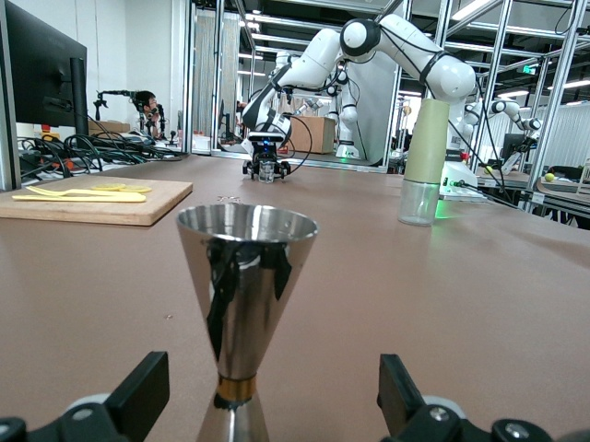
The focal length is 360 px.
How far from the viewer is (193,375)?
0.694ft

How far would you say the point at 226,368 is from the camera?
123 mm

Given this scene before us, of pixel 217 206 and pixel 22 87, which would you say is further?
pixel 22 87

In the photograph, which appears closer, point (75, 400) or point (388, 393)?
point (388, 393)

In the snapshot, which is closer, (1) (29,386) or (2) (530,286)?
(1) (29,386)

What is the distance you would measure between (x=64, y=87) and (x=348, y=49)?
100.0cm

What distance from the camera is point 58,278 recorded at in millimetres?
319

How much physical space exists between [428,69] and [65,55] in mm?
1220

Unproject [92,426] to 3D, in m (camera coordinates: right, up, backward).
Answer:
(-0.057, -0.056, -0.098)

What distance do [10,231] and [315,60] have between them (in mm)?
989

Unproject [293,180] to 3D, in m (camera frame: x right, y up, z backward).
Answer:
(-0.015, 0.147, -1.196)

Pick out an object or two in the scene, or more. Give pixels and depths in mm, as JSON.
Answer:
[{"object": "metal jigger", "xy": [244, 305], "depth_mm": 108}]

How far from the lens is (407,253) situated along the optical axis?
0.50 meters

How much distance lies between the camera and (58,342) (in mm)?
230

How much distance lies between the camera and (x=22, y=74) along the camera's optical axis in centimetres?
102.9

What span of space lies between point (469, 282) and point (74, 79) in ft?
4.55

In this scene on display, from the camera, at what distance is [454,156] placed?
108.7cm

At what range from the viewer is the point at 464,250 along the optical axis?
21.42 inches
